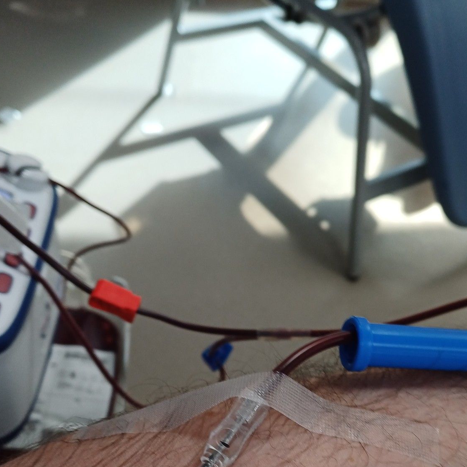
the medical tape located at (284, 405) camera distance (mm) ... 198
